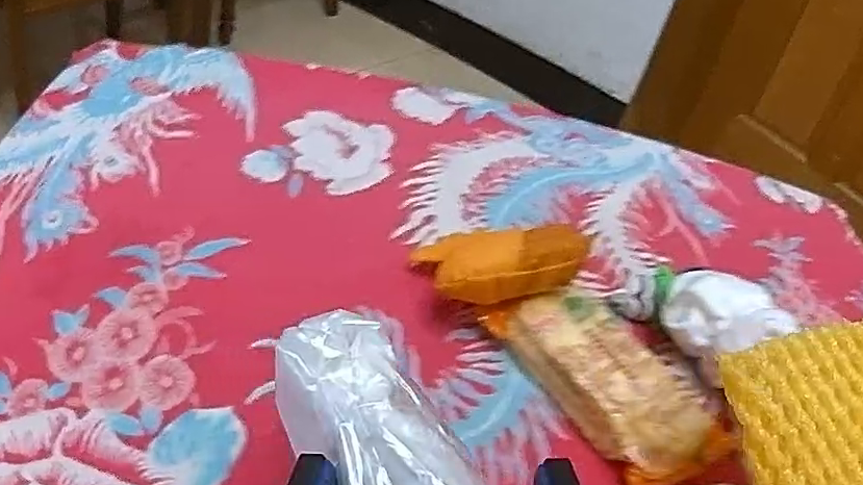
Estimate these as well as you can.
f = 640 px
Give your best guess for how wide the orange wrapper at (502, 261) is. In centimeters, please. 2.6
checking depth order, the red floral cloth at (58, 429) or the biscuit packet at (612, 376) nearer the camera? red floral cloth
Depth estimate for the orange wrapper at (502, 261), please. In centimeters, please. 23.1
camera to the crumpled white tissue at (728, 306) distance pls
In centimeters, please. 25.4
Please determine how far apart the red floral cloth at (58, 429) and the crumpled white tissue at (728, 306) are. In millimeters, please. 262
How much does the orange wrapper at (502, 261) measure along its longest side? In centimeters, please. 5.7
